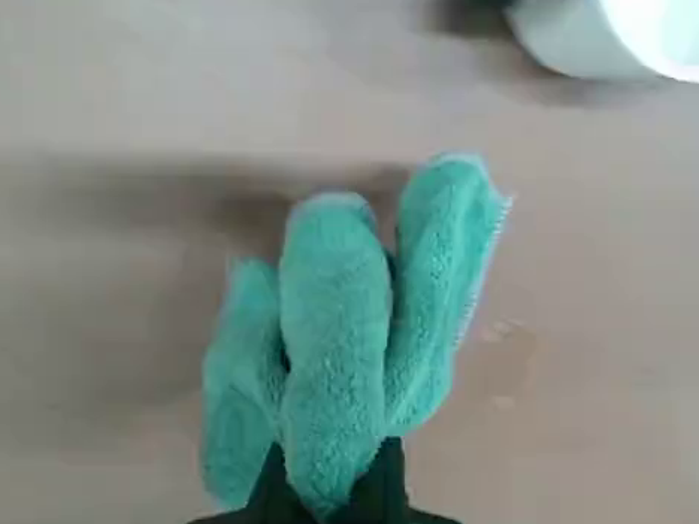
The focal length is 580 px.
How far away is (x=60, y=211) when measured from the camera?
263mm

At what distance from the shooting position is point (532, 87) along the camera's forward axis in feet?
0.959

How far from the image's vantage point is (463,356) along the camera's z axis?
32.5cm

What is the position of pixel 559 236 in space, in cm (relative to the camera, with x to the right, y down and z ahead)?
(11.7, -1.4, 31.8)

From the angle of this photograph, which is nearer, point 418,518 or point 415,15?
point 418,518

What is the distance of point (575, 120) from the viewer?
11.88 inches

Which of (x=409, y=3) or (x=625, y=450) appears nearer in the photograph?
(x=409, y=3)

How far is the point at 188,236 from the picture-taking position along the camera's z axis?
27.7 centimetres

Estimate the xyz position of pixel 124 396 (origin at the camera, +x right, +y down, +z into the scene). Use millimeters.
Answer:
(-113, 68, 291)

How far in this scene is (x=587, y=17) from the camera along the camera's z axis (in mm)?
219

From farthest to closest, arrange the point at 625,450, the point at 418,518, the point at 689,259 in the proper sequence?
1. the point at 625,450
2. the point at 689,259
3. the point at 418,518

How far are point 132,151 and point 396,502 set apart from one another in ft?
0.684

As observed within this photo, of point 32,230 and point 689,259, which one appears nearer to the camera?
point 32,230

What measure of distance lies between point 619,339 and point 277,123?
24.0cm

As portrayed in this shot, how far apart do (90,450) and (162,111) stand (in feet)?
0.569

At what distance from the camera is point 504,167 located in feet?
0.986

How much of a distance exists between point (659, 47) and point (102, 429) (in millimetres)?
327

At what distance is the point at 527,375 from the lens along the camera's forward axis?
0.339 meters

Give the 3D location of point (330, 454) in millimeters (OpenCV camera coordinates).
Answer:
(-4, 41, 121)

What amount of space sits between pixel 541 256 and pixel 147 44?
8.78 inches

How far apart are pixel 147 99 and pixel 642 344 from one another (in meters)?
0.312

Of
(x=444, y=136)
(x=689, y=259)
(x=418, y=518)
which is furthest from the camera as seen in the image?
(x=689, y=259)

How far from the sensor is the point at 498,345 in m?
0.329
